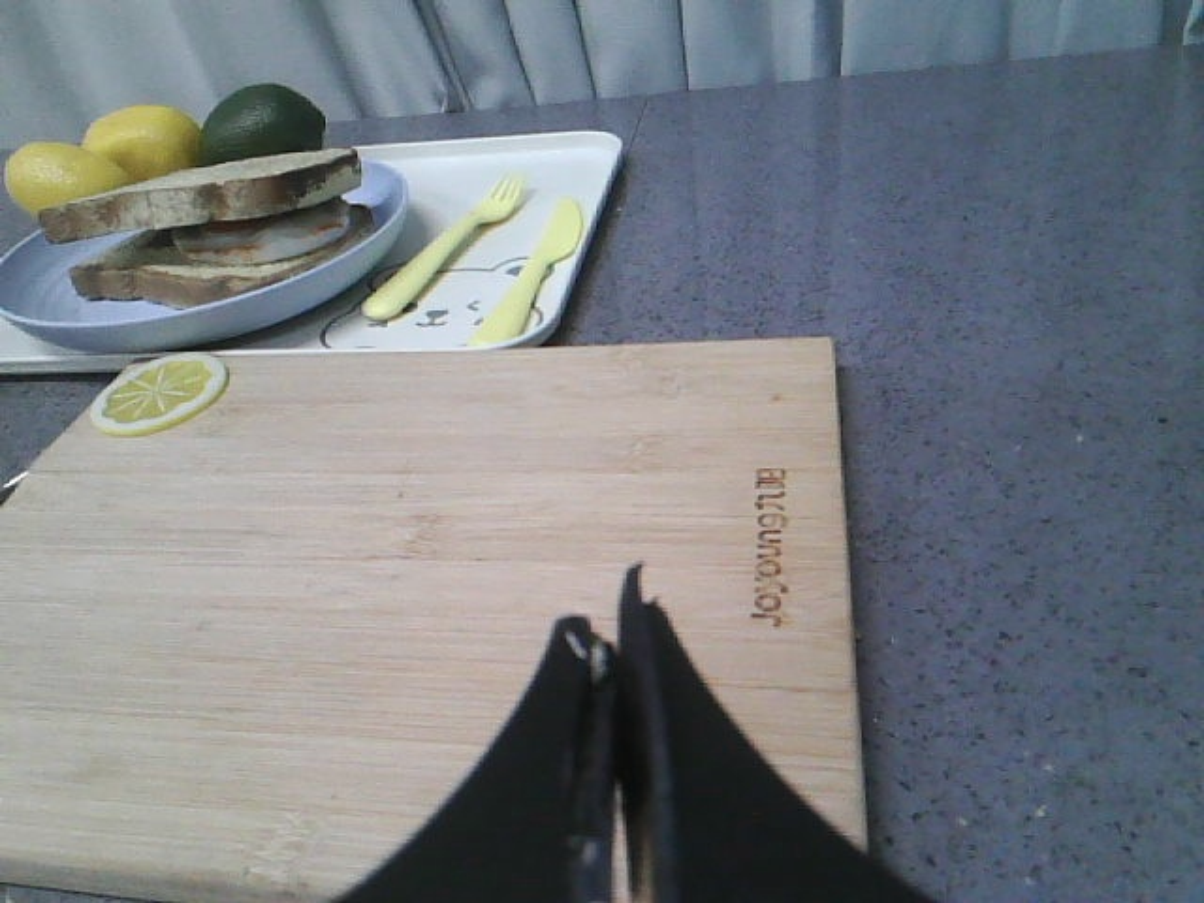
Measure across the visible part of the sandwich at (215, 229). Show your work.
True size: about 15.1 cm
Edges: (69, 269), (340, 197)
Apparent size = sqrt((340 - 69)^2 + (269 - 197)^2) = 280 px
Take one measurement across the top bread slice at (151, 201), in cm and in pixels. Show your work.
True size: about 16.5 cm
Edges: (39, 218), (359, 172)
Apparent size = sqrt((359 - 39)^2 + (218 - 172)^2) = 323 px
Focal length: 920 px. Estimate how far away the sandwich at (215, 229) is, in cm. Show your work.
Distance = focal length * true size / apparent size = 920 * 15.1 / 280 = 49.6 cm
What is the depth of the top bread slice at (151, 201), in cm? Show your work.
Distance = focal length * true size / apparent size = 920 * 16.5 / 323 = 47.0 cm
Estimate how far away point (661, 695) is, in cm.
9.0
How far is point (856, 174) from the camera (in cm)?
53.9
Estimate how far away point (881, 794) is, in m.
0.239
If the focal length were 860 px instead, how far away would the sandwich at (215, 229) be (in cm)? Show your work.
Distance = focal length * true size / apparent size = 860 * 15.1 / 280 = 46.4 cm
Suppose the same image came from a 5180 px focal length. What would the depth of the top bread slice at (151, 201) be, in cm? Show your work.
Distance = focal length * true size / apparent size = 5180 * 16.5 / 323 = 264.6 cm
